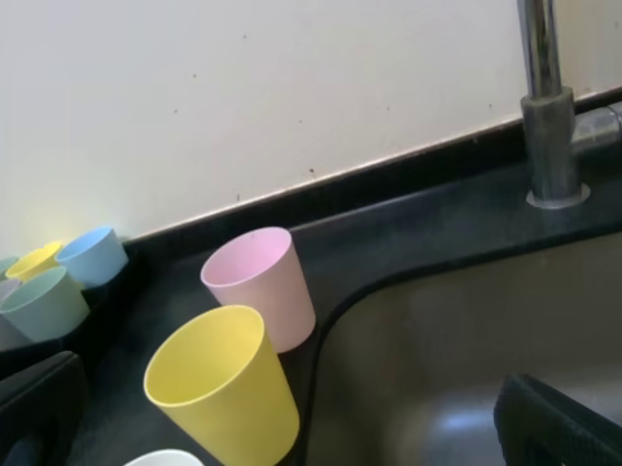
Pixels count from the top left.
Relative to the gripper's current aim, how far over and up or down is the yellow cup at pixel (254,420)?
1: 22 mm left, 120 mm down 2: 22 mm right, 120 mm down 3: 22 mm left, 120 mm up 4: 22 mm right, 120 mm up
1
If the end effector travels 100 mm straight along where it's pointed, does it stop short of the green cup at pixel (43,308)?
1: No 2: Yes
2
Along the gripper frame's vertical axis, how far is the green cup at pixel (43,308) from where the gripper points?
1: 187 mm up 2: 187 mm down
2
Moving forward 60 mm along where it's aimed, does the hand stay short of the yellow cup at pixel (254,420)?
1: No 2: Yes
2
